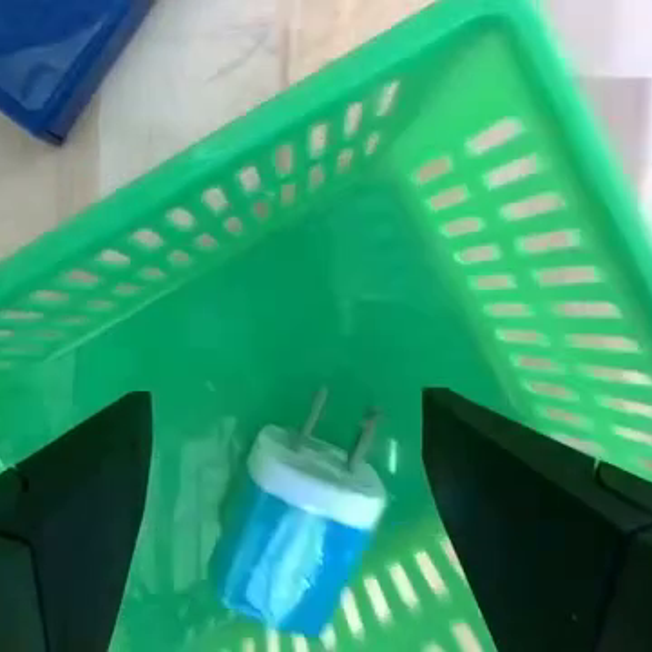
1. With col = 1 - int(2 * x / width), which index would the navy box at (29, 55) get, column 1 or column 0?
column 1
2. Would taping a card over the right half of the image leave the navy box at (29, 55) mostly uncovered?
yes
